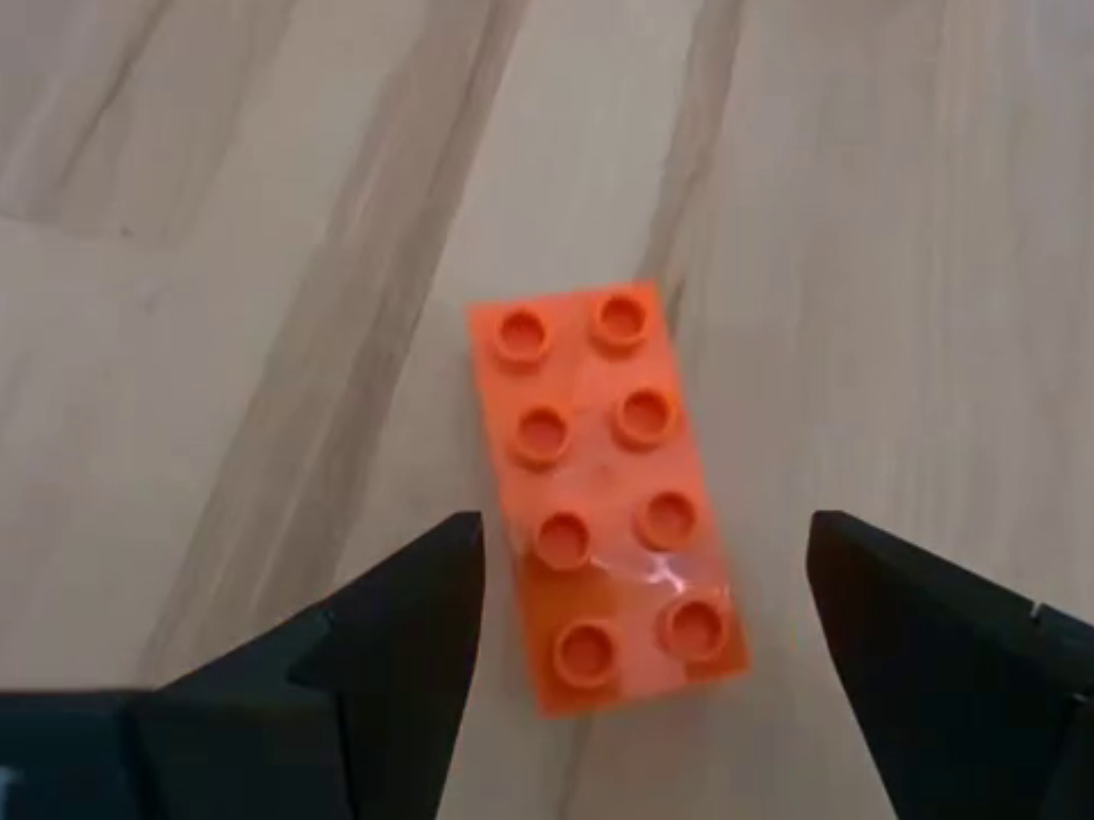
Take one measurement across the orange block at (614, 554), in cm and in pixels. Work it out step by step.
True size ≈ 6.4 cm
Opposite edges: (558, 296), (646, 696)
Size in pixels = √((646 − 558)² + (696 − 296)²) = 410 px
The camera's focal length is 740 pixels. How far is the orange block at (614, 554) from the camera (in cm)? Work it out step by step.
Distance from the camera = focal length × true size ÷ size in pixels = 740 × 6.4 ÷ 410 = 11.6 cm
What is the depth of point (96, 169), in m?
0.15
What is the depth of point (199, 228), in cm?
14.4
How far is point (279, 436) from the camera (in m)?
0.13
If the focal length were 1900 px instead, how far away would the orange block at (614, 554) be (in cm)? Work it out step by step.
Distance from the camera = focal length × true size ÷ size in pixels = 1900 × 6.4 ÷ 410 = 29.7 cm
